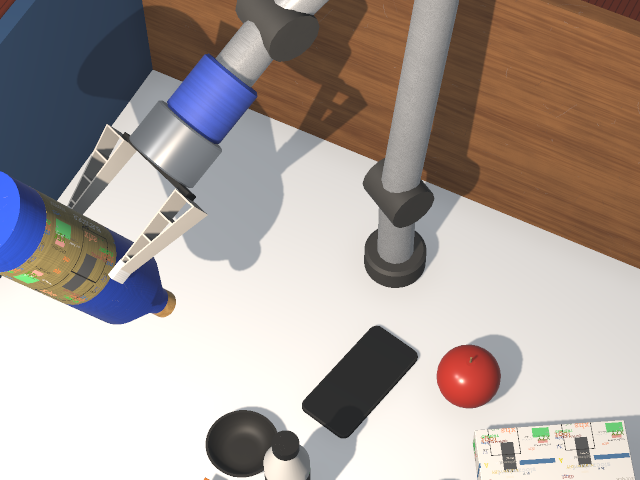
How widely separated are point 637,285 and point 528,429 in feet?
0.877

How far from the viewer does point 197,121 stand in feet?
5.240

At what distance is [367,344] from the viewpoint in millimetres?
1979

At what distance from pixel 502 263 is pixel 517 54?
32.3 cm

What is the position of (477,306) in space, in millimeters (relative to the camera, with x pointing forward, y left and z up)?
(2016, -195, -82)

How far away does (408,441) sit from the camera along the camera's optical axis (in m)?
1.916

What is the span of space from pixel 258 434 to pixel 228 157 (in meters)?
0.410

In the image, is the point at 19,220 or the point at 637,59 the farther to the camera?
the point at 637,59

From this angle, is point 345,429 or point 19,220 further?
point 345,429

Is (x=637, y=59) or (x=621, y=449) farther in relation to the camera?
(x=621, y=449)

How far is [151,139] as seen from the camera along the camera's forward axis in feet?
5.239

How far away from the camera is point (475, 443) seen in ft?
6.183

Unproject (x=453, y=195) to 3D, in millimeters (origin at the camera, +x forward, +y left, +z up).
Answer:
(2107, -173, 58)

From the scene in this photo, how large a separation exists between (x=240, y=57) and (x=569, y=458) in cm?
62.1

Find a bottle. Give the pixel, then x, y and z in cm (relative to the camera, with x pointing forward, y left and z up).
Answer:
(286, 458), at (174.2, 3.6, -23.4)

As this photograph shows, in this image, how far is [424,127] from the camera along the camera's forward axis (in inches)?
70.68

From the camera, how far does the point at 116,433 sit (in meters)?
1.926

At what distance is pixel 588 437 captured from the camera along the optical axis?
187.7 centimetres
